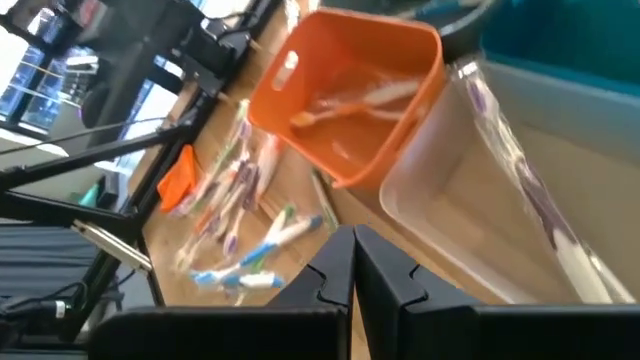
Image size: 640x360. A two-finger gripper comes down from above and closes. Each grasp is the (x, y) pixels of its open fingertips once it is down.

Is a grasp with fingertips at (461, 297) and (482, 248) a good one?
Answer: Yes

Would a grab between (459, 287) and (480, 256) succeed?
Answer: Yes

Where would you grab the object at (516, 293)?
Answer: [[470, 295], [487, 260]]

